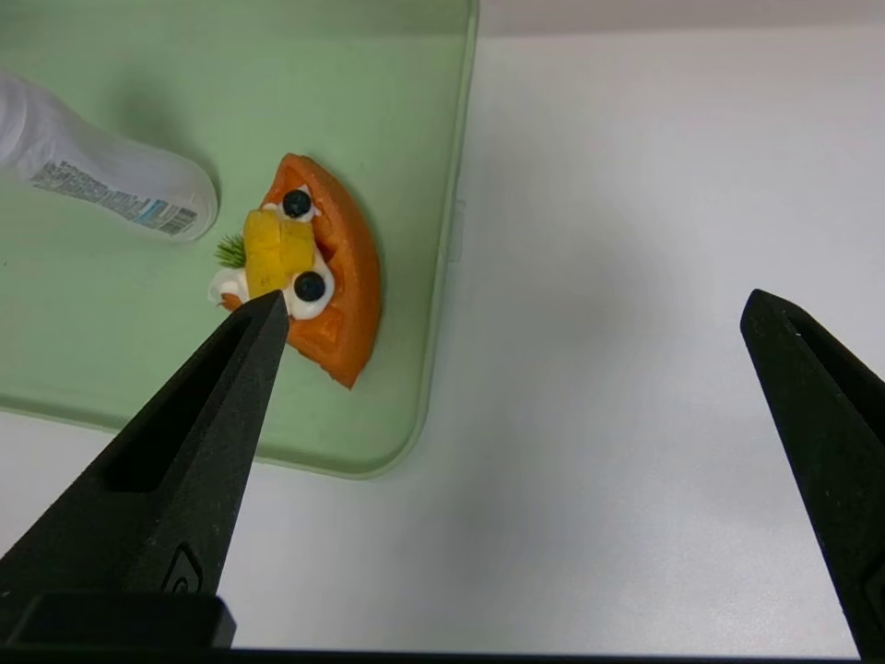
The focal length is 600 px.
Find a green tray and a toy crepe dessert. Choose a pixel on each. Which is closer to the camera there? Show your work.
Green tray: pixel (44, 312), depth ≈ 35.8 cm
Toy crepe dessert: pixel (302, 254), depth ≈ 25.5 cm
Comparison: 25.5 < 35.8
Closer: toy crepe dessert
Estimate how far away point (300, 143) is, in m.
0.32
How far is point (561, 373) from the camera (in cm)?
27.6
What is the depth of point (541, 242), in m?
0.28
